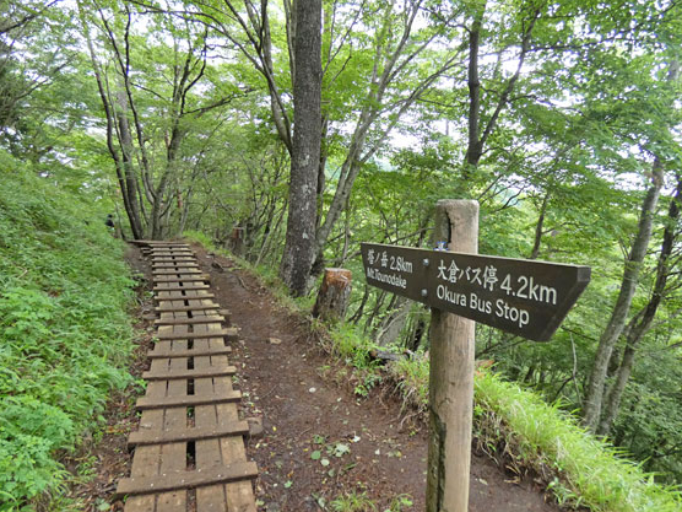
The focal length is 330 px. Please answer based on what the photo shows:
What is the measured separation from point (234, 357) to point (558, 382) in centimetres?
1618

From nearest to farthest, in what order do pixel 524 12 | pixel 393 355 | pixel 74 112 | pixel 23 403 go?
pixel 23 403
pixel 393 355
pixel 524 12
pixel 74 112

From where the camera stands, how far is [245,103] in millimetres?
9938

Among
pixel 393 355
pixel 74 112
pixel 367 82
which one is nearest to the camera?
pixel 393 355

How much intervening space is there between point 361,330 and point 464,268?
12.1ft

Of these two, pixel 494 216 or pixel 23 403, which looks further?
pixel 494 216

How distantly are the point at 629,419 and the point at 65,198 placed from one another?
1768 centimetres

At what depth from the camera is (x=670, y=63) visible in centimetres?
649

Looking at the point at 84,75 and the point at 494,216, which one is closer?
the point at 494,216

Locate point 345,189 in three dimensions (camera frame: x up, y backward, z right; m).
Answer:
(1.39, -7.03, 0.10)

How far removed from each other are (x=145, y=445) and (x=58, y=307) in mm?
1995

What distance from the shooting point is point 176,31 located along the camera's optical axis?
27.7ft

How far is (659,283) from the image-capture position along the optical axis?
323 inches

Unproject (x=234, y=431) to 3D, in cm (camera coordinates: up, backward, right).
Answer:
(-143, -271, -86)

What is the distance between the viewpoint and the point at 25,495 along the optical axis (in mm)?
1876

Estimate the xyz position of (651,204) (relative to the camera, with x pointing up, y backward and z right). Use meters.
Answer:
(1.08, -6.93, 6.52)

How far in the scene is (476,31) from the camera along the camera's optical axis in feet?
20.9

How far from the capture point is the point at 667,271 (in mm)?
7911

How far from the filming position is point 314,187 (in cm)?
627

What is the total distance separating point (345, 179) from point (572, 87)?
4286mm

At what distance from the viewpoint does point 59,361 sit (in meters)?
2.94

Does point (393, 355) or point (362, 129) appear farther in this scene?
point (362, 129)

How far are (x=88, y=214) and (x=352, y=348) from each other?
810 cm
